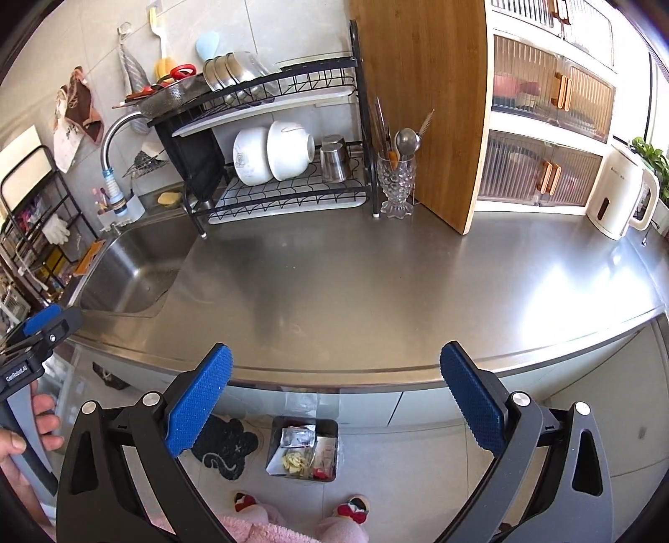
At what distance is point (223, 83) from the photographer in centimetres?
33.3

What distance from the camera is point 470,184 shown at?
1.213 feet

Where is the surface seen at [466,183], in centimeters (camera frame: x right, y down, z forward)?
(22.5, -15.5, 38.0)

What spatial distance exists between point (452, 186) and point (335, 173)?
25.7cm

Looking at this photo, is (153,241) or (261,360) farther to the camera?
(153,241)

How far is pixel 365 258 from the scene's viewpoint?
1.464 ft

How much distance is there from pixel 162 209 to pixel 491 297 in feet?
3.240

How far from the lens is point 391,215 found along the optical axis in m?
0.511

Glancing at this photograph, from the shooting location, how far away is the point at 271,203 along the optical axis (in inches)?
20.98

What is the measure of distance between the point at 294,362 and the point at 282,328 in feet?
0.200

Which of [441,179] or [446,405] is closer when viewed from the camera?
[441,179]

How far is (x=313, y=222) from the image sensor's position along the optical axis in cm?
53.4

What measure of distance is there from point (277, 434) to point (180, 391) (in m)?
0.764

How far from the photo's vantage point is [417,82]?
0.344 meters

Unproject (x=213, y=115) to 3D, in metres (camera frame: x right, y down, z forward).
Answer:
(-0.231, -0.305, 0.386)

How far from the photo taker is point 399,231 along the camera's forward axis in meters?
0.481

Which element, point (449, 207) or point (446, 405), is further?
point (446, 405)

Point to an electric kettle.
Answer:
[619,192]
